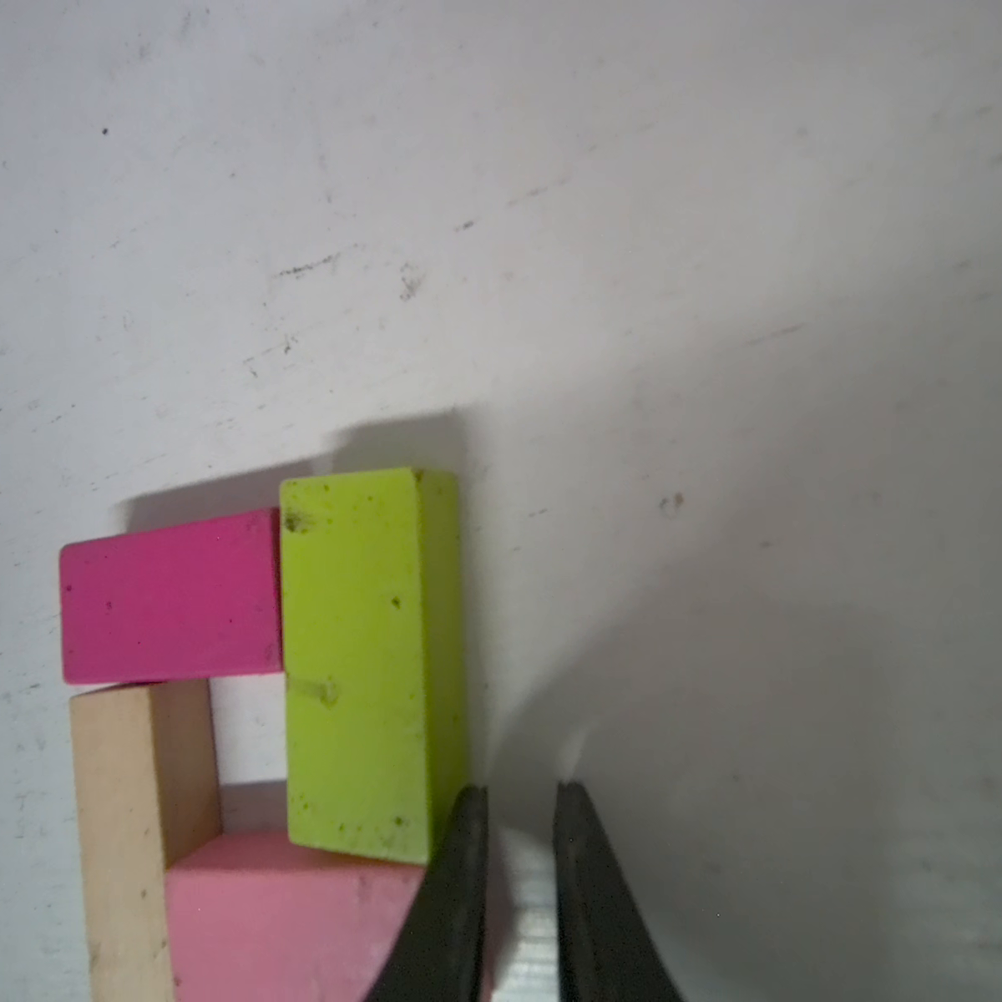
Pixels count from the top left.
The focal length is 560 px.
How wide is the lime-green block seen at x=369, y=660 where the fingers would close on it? 1.3 inches or so.
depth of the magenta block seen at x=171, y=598 Close to 4.4 inches.
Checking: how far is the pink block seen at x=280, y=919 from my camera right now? I'd estimate 4.0 inches.
